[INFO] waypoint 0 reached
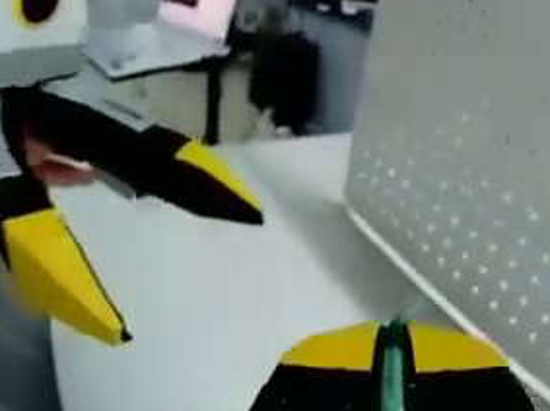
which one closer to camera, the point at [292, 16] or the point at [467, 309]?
the point at [467, 309]
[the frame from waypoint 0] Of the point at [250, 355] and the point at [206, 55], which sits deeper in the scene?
the point at [206, 55]
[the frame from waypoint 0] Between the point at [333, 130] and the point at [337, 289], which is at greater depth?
the point at [333, 130]
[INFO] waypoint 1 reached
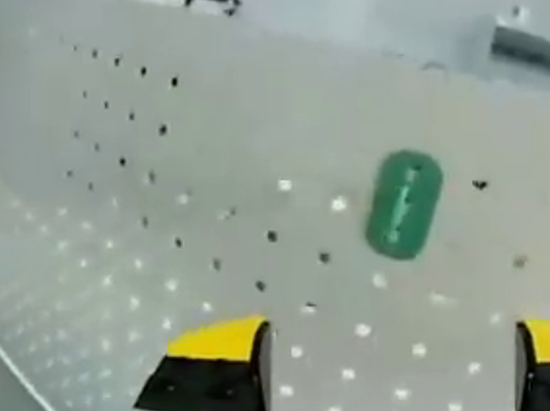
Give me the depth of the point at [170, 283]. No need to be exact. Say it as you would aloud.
two hundred eighteen millimetres
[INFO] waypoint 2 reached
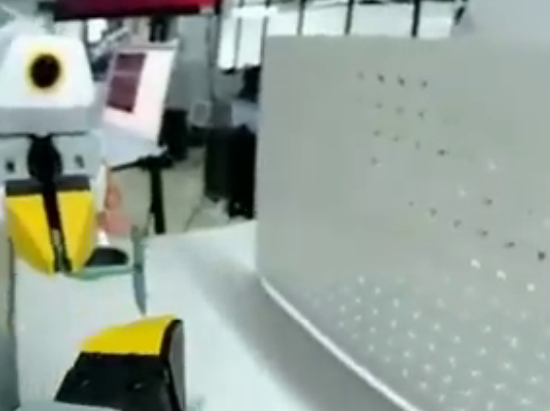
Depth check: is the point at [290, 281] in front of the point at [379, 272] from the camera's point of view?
no
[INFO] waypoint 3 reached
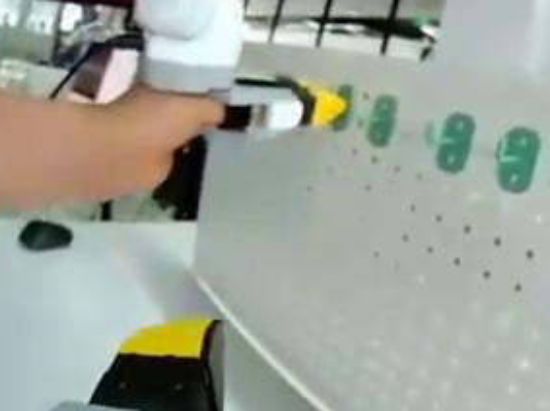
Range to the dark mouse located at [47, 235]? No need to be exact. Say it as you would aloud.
six hundred twelve millimetres
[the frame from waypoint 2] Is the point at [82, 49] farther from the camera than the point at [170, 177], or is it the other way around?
the point at [170, 177]
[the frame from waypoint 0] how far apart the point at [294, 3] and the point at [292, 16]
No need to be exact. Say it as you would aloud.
one hundred thirteen millimetres
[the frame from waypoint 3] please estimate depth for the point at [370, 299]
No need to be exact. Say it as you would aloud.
three hundred fifty-two millimetres
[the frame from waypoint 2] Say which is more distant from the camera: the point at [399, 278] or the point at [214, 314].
the point at [214, 314]
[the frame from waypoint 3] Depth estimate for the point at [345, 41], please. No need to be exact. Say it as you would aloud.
four thousand two hundred thirty-five millimetres
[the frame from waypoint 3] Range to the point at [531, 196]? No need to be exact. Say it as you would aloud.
two hundred twenty-eight millimetres
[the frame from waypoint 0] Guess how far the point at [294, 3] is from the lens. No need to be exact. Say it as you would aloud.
two thousand seven hundred forty-five millimetres
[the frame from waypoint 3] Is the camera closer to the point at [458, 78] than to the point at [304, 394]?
yes
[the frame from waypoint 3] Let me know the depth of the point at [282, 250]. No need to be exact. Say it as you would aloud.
four hundred fifty-five millimetres
